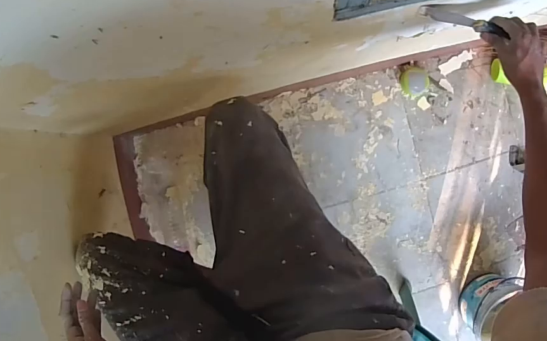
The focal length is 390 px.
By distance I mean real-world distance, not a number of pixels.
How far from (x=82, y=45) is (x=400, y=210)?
0.831 m

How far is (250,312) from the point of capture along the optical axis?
475 millimetres

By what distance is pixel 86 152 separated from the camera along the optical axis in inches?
30.02

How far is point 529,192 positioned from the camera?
394 mm

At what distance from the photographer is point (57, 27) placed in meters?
0.284

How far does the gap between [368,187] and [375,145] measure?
0.354 feet

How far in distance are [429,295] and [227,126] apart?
2.417ft

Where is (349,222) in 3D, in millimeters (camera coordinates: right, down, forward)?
(188, 134, 965)

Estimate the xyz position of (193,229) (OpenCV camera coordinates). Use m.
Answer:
(-0.207, 0.157, 0.989)

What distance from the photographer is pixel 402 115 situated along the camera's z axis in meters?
0.936

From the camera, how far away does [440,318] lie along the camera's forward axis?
0.943 metres

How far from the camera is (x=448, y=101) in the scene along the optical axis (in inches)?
36.26

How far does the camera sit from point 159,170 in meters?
0.957

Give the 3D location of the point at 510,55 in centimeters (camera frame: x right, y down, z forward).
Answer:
(32.2, -15.0, 44.3)

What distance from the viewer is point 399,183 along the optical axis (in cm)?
94.8

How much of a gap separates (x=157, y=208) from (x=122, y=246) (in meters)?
0.329
